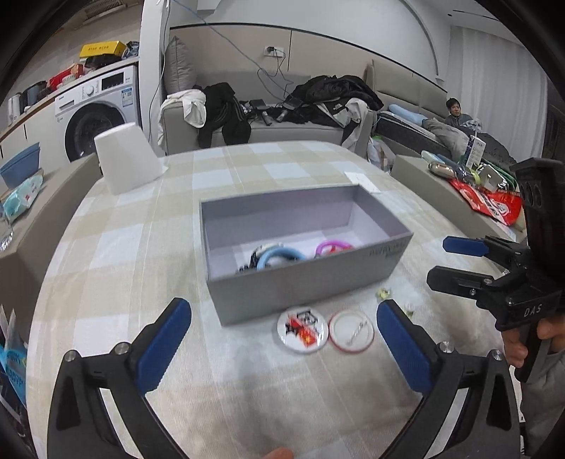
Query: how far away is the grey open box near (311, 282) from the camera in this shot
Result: The camera is separated from the grey open box near (311, 282) by 6.5 inches.
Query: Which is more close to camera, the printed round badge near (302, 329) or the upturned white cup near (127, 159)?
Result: Comparing the printed round badge near (302, 329) with the upturned white cup near (127, 159), the nearer to the camera is the printed round badge.
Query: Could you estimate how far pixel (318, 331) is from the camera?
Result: The distance between the lens and pixel (318, 331) is 6.5 inches.
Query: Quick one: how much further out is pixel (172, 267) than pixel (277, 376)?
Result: The depth gap between pixel (277, 376) and the farther pixel (172, 267) is 2.8 inches.
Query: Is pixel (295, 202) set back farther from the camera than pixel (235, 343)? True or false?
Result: True.
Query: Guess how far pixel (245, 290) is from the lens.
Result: The distance between the lens and pixel (245, 290) is 5.6 inches.
